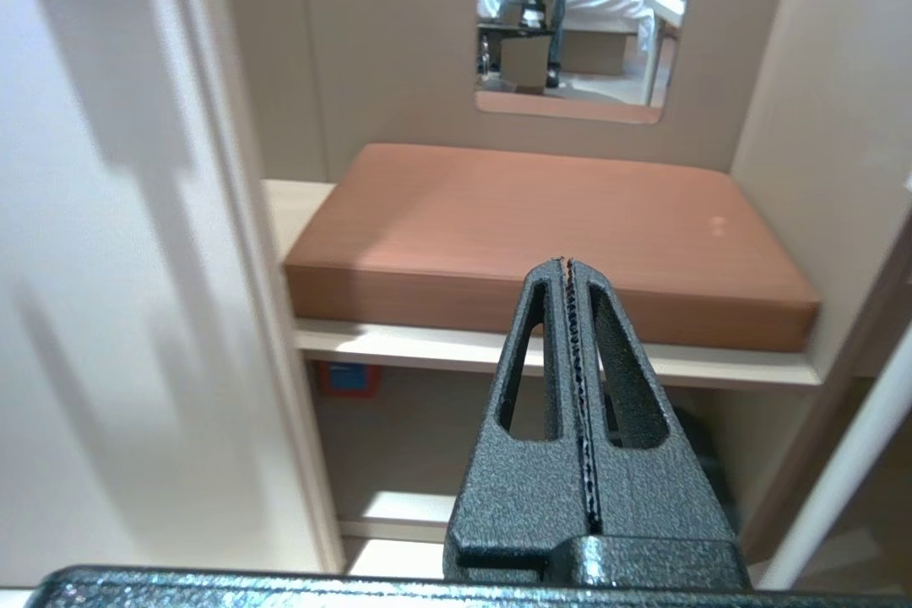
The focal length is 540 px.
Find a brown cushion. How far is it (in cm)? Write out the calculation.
Pixel: (552, 228)
Edge pixels: (305, 227), (794, 262)
Size in pixels = sqrt((794 - 305)^2 + (262 - 227)^2) = 490 px
Real size: about 66.8 cm
Depth = focal length * real size / size in pixels = 540 * 66.8 / 490 = 73.6 cm
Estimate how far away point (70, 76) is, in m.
0.404
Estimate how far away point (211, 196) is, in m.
0.459
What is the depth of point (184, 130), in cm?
42.8
